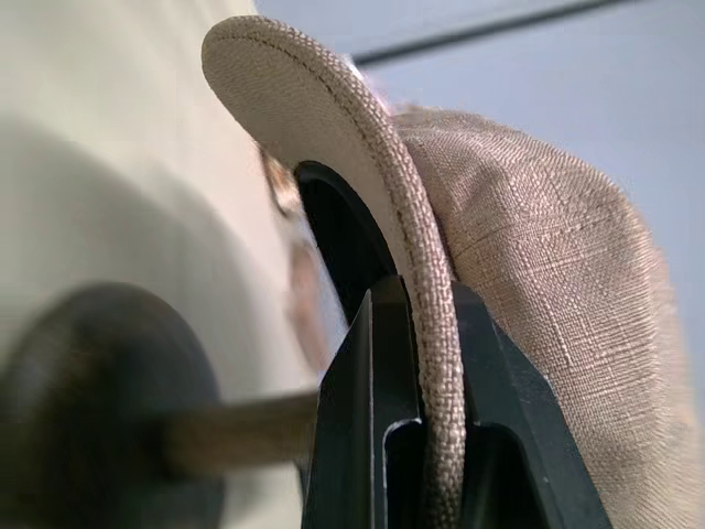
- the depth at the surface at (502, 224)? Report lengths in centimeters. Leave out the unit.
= 9.8
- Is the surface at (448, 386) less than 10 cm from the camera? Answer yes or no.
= Yes
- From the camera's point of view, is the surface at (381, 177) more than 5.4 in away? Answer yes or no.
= No
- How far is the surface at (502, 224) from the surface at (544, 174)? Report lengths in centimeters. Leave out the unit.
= 2.0
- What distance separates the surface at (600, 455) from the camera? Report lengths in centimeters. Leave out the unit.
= 8.9
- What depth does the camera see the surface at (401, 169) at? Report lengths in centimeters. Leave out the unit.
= 6.9
